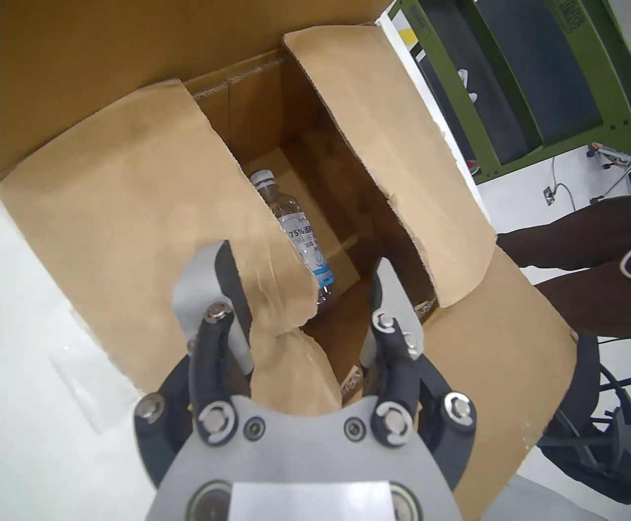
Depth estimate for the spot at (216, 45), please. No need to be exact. 5 inches
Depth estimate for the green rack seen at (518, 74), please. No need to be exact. 34 inches
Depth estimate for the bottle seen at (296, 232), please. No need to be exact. 11 inches
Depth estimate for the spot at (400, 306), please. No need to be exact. 4 inches
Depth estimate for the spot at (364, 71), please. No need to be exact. 7 inches
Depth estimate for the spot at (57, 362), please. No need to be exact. 9 inches
